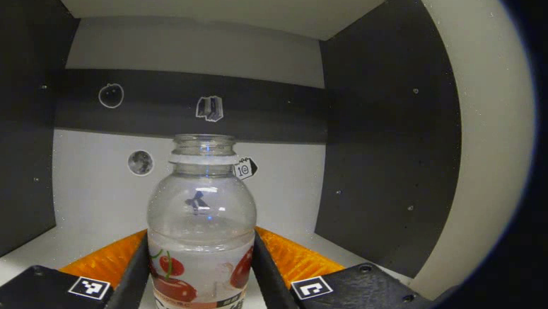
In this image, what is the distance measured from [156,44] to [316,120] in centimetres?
31.1

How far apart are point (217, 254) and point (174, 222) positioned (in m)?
0.028

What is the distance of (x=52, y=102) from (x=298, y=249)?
37.8 cm

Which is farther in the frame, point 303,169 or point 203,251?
point 303,169

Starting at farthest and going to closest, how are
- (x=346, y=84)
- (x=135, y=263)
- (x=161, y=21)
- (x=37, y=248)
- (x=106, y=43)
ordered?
1. (x=346, y=84)
2. (x=161, y=21)
3. (x=106, y=43)
4. (x=37, y=248)
5. (x=135, y=263)

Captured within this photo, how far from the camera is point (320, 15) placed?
304mm

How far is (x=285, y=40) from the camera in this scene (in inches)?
14.53

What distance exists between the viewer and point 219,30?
0.315 meters

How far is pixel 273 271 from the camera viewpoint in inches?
4.01

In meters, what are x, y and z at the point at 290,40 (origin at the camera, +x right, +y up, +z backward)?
(0.044, 0.233, -0.373)

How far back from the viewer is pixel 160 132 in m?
0.294

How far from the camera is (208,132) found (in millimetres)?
324

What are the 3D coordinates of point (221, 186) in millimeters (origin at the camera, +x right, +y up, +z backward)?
(-26, -18, -112)

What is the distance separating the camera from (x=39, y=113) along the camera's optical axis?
7.01 inches

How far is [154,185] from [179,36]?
10.67 inches

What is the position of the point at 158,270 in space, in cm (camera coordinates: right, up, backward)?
(-5.6, -7.6, -9.9)

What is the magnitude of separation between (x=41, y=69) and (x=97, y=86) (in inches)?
3.86

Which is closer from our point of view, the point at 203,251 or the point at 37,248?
the point at 203,251

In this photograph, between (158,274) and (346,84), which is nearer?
(158,274)

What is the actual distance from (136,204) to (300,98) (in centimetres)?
33.7

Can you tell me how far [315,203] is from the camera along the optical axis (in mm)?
430

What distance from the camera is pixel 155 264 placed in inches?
3.94

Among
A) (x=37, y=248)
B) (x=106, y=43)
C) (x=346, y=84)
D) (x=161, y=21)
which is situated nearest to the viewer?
(x=37, y=248)
